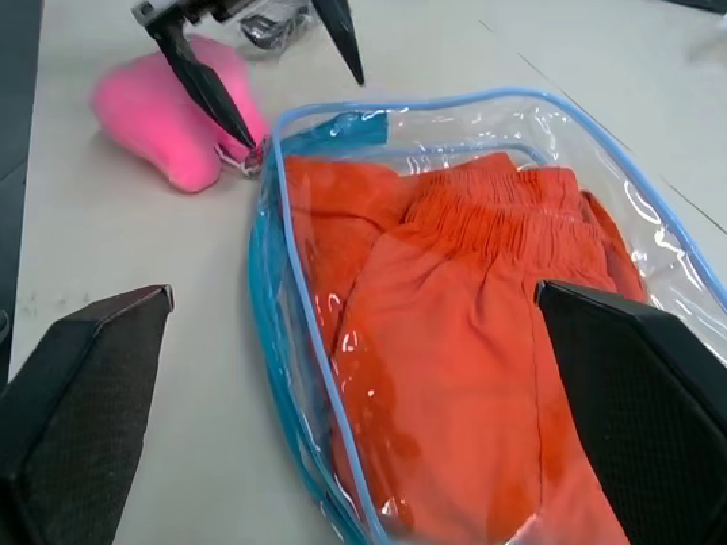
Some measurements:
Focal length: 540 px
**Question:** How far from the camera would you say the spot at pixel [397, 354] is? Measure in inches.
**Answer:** Somewhere near 9 inches.

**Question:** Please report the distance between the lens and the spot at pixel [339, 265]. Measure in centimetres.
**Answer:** Its depth is about 24 centimetres.

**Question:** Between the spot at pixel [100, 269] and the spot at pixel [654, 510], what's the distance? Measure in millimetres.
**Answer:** 253 millimetres

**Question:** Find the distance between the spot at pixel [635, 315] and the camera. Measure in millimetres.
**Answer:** About 76 millimetres.

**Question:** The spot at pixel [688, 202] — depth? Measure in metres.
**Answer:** Estimated at 0.34 metres.

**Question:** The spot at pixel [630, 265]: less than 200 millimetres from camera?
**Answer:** No

